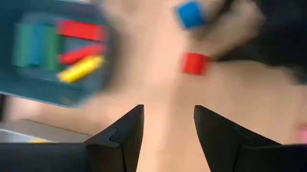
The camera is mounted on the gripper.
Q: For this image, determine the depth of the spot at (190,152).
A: 25.2 cm or so.
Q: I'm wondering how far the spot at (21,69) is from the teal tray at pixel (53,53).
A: About 7.8 cm, straight-line.
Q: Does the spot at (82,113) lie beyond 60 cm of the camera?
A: no
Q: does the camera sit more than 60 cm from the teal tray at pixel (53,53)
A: no
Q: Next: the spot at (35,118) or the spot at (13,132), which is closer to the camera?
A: The spot at (13,132) is closer.
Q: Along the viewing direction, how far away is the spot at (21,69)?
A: It's about 27.7 cm away.
